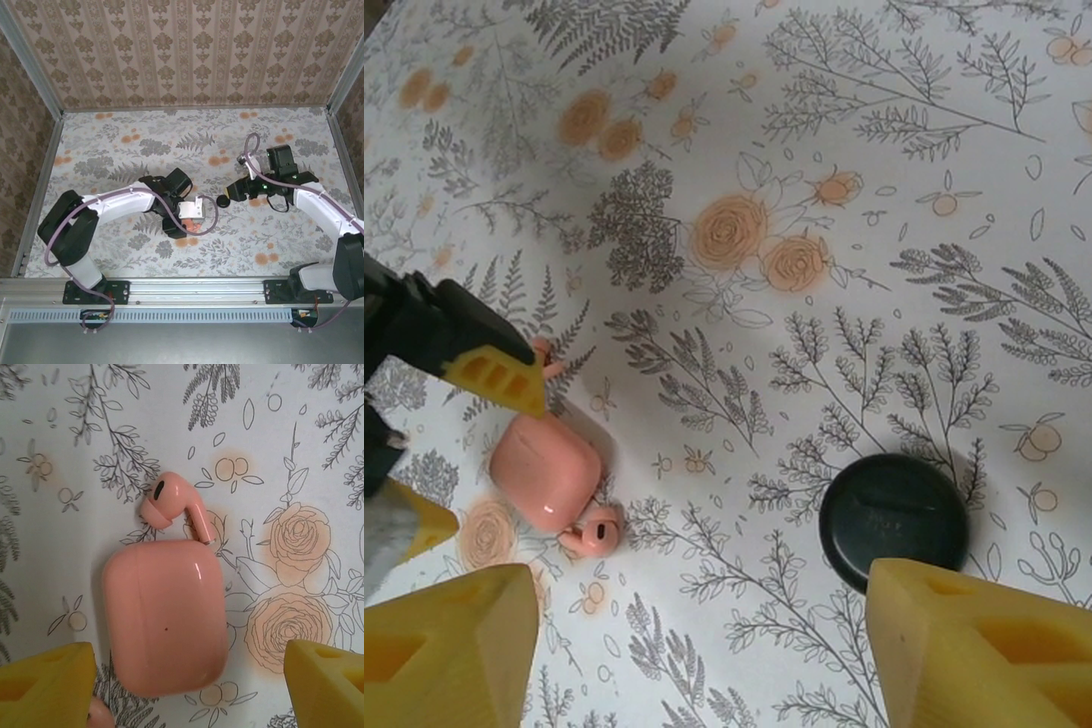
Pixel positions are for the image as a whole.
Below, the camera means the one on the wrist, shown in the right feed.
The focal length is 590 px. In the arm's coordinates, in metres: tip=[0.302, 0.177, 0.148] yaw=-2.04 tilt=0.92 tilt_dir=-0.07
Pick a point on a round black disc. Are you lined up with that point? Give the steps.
Round black disc: at (895, 522)
Where the gripper would land, going straight down: (878, 593)
Error right in the picture ≈ 0.013 m
Error up in the picture ≈ 0.021 m
Picture right, in the arm's axes = (cos(yaw), sin(yaw)) = (cos(-2.04), sin(-2.04)) = (-0.452, -0.892)
Picture up, in the arm's axes = (-sin(yaw), cos(yaw)) = (0.892, -0.452)
Move = error right × picture right + error up × picture up = 0.013 × (-0.452, -0.892) + 0.021 × (0.892, -0.452) = (0.013, -0.021) m
Goal = tip + move = (0.302, 0.177) + (0.013, -0.021) = (0.315, 0.156) m
Distance to move = √(0.013² + (-0.021)²) = 0.025 m
Lined up (within 0.02 m)? 0.025 ≥ 0.02, so no
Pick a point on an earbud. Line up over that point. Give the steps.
Earbud: at (593, 530)
Where the gripper would land, going straight down: (878, 593)
Error right in the picture ≈ -0.114 m
Error up in the picture ≈ 0.028 m
Picture right, in the arm's axes = (cos(yaw), sin(yaw)) = (cos(-2.04), sin(-2.04)) = (-0.452, -0.892)
Picture up, in the arm's axes = (-sin(yaw), cos(yaw)) = (0.892, -0.452)
Move = error right × picture right + error up × picture up = -0.114 × (-0.452, -0.892) + 0.028 × (0.892, -0.452) = (0.077, 0.089) m
Goal = tip + move = (0.302, 0.177) + (0.077, 0.089) = (0.379, 0.266) m
Distance to move = √(0.077² + 0.089²) = 0.118 m
Lined up already (within 0.02 m)? 0.118 ≥ 0.02, so no
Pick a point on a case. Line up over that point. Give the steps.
Case: at (541, 467)
Where the gripper would land, going straight down: (878, 593)
Error right in the picture ≈ -0.139 m
Error up in the picture ≈ 0.056 m
Picture right, in the arm's axes = (cos(yaw), sin(yaw)) = (cos(-2.04), sin(-2.04)) = (-0.452, -0.892)
Picture up, in the arm's axes = (-sin(yaw), cos(yaw)) = (0.892, -0.452)
Move = error right × picture right + error up × picture up = -0.139 × (-0.452, -0.892) + 0.056 × (0.892, -0.452) = (0.113, 0.099) m
Goal = tip + move = (0.302, 0.177) + (0.113, 0.099) = (0.415, 0.276) m
Distance to move = √(0.113² + 0.099²) = 0.150 m
Lined up already (within 0.02 m)? 0.150 ≥ 0.02, so no
